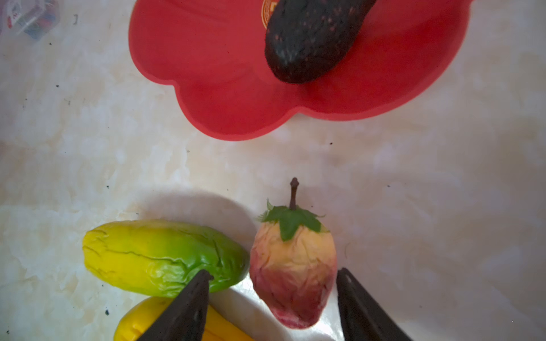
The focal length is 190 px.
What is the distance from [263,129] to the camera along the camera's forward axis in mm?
104

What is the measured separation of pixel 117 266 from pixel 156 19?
0.175 metres

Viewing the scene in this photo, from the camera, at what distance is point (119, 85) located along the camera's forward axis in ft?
0.708

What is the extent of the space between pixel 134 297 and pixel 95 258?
0.228 feet

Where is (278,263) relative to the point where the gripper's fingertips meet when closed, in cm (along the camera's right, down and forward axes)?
(0.5, -0.7, 0.1)

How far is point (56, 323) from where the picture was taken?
198 mm

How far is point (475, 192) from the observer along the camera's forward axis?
117 mm

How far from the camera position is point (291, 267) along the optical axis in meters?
0.094

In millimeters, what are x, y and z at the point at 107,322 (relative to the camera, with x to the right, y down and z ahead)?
(-156, 136, 181)

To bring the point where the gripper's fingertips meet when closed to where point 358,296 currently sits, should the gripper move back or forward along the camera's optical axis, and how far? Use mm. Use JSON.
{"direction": "back", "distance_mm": 22}

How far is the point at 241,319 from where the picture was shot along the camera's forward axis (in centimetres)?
14.7

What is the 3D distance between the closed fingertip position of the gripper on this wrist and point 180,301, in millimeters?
40

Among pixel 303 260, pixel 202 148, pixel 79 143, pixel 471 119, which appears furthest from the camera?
pixel 79 143

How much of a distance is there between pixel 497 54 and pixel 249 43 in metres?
0.175

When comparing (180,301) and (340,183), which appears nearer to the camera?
(180,301)

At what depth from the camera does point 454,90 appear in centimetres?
12.6

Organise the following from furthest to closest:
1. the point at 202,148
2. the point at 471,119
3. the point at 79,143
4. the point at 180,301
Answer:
the point at 79,143 > the point at 202,148 > the point at 471,119 > the point at 180,301

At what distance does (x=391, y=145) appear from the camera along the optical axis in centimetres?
13.3

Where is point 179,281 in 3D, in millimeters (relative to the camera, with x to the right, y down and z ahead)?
(-55, 63, 116)

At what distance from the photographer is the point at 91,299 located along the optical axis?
7.47 inches

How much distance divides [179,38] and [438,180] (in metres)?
0.217

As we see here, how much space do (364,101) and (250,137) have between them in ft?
0.202

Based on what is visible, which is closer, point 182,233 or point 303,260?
point 303,260

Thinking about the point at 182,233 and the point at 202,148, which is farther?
the point at 202,148

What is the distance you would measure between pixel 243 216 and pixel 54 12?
1.289ft

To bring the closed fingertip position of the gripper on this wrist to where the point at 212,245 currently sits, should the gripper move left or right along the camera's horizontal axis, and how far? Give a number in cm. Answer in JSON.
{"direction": "left", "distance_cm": 3.7}

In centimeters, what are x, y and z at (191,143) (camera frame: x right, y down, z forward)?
(-7.5, -2.3, 17.9)
